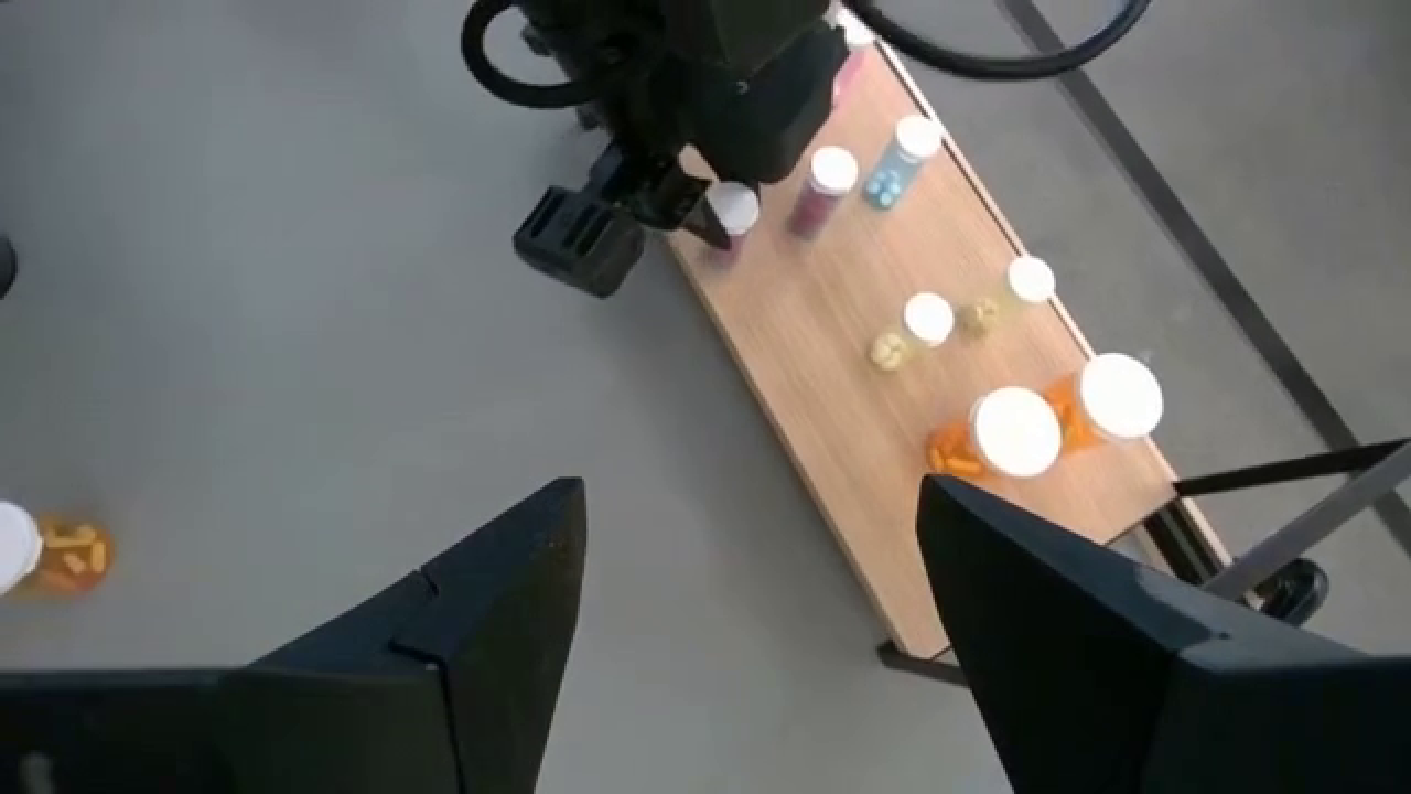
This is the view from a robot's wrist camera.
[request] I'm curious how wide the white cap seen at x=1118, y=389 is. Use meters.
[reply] 0.045
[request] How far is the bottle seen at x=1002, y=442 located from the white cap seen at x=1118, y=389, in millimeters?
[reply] 74
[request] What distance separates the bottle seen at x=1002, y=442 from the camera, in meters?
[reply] 0.348
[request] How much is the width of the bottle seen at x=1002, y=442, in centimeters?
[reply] 4.0
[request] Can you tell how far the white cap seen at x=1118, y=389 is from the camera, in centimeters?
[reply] 36.4
